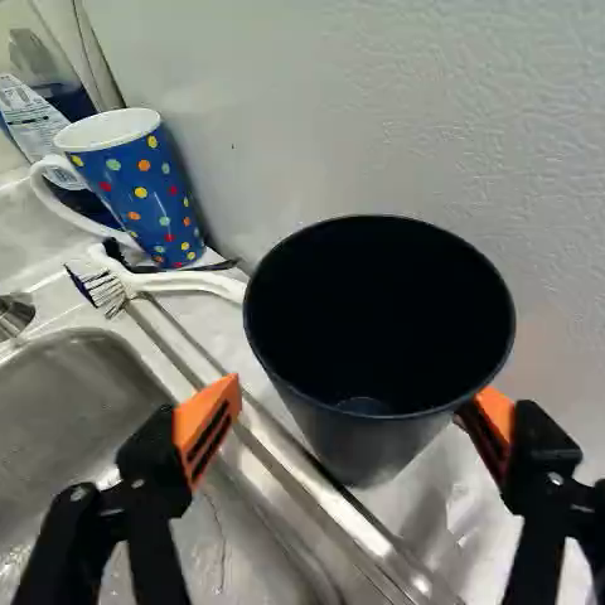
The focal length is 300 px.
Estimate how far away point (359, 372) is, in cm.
20.3
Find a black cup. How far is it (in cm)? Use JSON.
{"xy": [378, 318], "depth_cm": 16.6}
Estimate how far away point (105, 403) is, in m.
0.361
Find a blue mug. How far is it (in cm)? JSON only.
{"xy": [115, 151], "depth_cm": 24.3}
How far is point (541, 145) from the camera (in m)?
0.101
